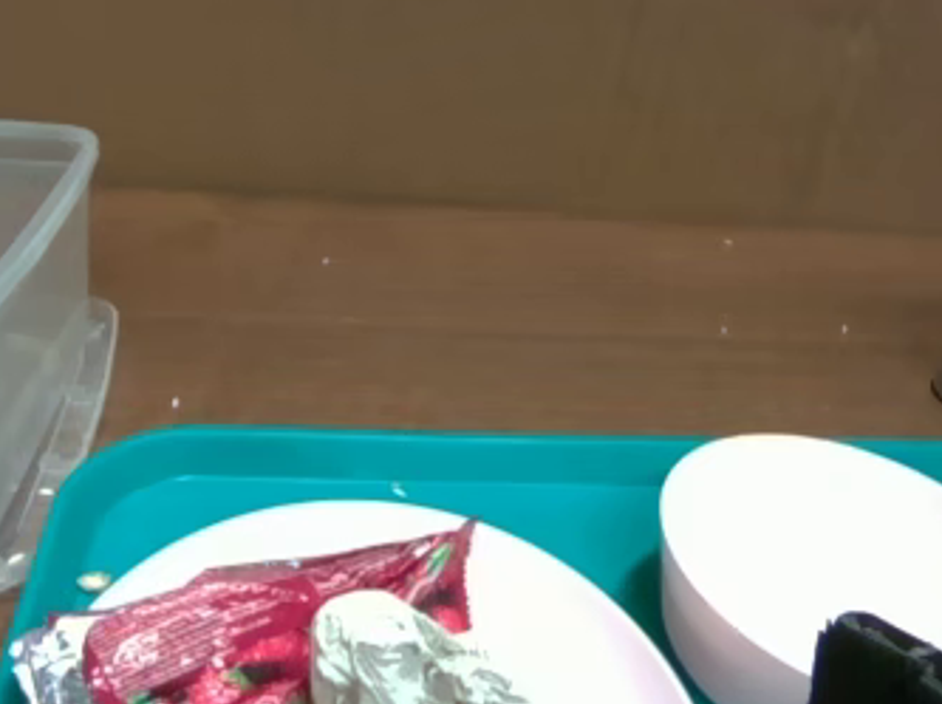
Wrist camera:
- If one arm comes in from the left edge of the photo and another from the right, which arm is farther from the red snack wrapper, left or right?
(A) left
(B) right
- (B) right
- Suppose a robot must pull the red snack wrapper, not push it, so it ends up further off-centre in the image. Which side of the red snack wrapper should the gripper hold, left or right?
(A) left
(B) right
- (A) left
